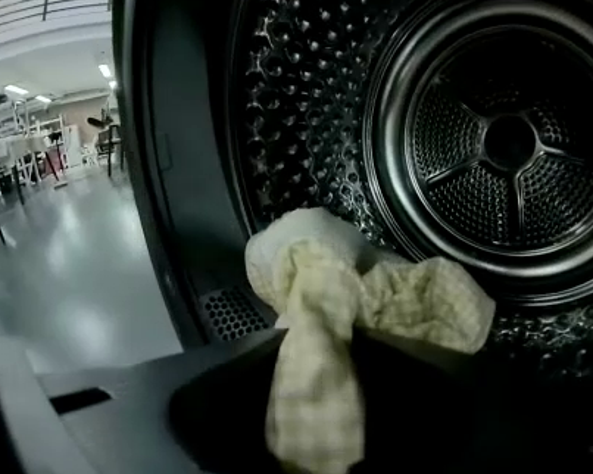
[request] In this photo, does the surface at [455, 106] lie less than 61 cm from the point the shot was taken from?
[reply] Yes
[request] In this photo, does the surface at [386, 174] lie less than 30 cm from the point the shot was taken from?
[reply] No
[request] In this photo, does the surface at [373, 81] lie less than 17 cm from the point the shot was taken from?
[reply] No
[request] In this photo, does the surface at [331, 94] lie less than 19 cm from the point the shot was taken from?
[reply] No
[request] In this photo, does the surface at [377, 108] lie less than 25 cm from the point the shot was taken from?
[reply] No
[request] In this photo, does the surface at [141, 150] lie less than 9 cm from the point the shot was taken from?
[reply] No
